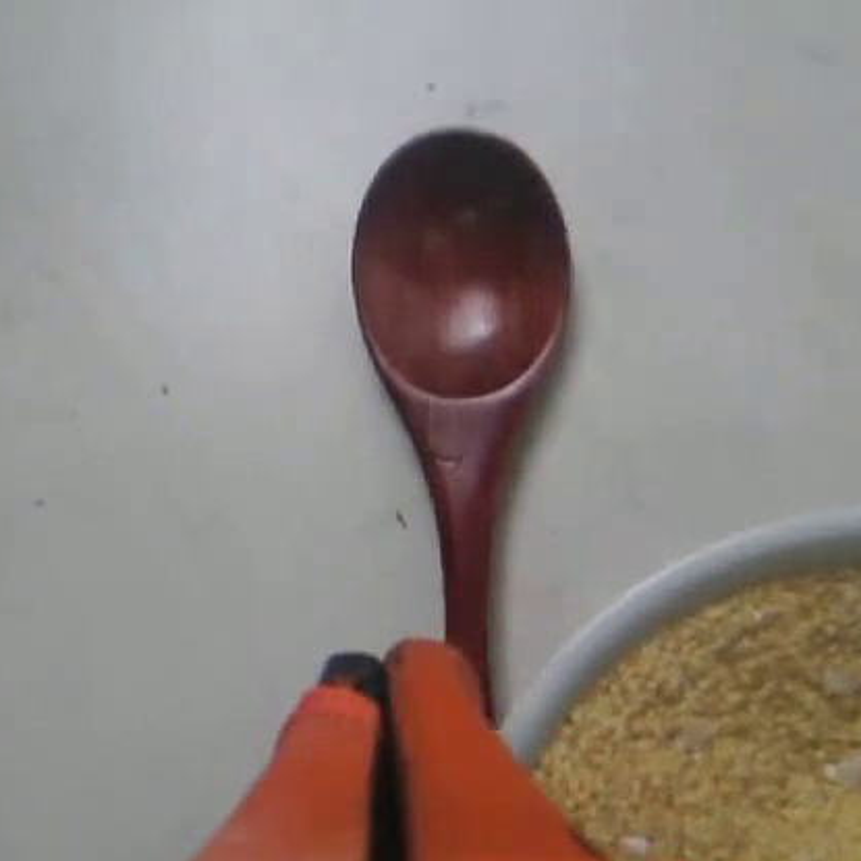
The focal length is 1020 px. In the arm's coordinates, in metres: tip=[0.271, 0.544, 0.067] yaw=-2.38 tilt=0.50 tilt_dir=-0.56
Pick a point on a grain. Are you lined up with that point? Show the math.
Grain: at (816, 752)
Spot straight below the gripper: (428, 685)
Gap right in the picture: about 0.064 m
Gap up in the picture: about -0.007 m
Picture right, in the arm's axes = (cos(yaw), sin(yaw)) = (cos(-2.38), sin(-2.38)) = (-0.724, -0.690)
Picture up, in the arm's axes = (-sin(yaw), cos(yaw)) = (0.690, -0.724)
Move = gap right * picture right + gap up * picture up = 0.064 * (-0.724, -0.690) + (-0.007) * (0.690, -0.724) = (-0.051, -0.039) m
Goal = tip + move = (0.271, 0.544) + (-0.051, -0.039) = (0.220, 0.505) m
Distance to move = sqrt((-0.051)^2 + (-0.039)^2) = 0.064 m
Lined up (within 0.02 m)? 0.064 >= 0.02, so no
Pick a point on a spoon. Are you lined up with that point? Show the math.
Spoon: at (459, 243)
Spot straight below the gripper: (428, 685)
Gap right in the picture: about 0.005 m
Gap up in the picture: about 0.084 m
Picture right, in the arm's axes = (cos(yaw), sin(yaw)) = (cos(-2.38), sin(-2.38)) = (-0.724, -0.690)
Picture up, in the arm's axes = (-sin(yaw), cos(yaw)) = (0.690, -0.724)
Move = gap right * picture right + gap up * picture up = 0.005 * (-0.724, -0.690) + 0.084 * (0.690, -0.724) = (0.054, -0.064) m
Goal = tip + move = (0.271, 0.544) + (0.054, -0.064) = (0.325, 0.480) m
Distance to move = sqrt(0.054^2 + (-0.064)^2) = 0.084 m
Lined up (within 0.02 m)? 0.084 >= 0.02, so no
